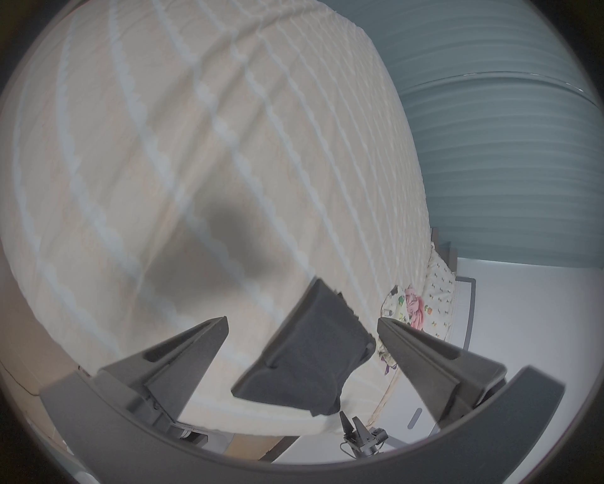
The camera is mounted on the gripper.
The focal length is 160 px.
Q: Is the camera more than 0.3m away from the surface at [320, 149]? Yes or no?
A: no
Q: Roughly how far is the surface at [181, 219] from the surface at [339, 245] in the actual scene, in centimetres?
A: 23.9cm
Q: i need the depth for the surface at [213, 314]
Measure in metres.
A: 0.151m
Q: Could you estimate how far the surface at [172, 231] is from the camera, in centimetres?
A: 12.4cm
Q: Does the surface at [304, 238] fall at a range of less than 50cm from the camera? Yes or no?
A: yes
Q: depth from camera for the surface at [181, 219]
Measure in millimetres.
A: 129mm
